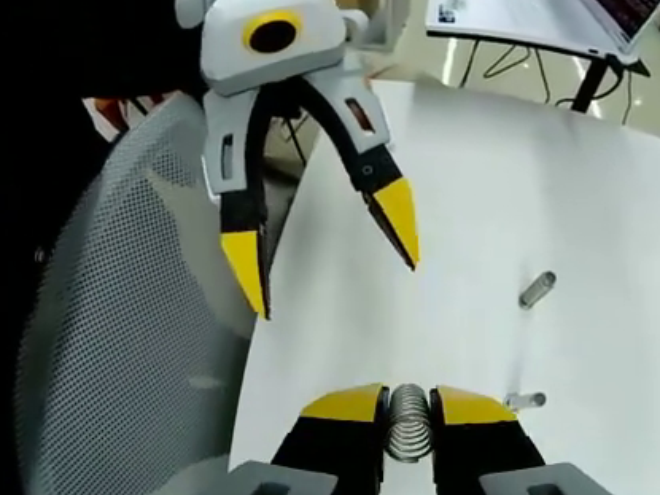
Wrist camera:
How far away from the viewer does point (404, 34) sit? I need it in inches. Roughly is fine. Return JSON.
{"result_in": 77}
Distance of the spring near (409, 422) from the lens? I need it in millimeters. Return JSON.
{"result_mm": 96}
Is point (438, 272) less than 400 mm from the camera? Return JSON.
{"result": true}
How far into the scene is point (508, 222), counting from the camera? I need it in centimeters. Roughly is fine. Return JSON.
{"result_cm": 32}
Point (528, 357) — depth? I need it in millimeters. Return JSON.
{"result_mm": 249}
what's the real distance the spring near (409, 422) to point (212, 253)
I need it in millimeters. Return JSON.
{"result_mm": 250}
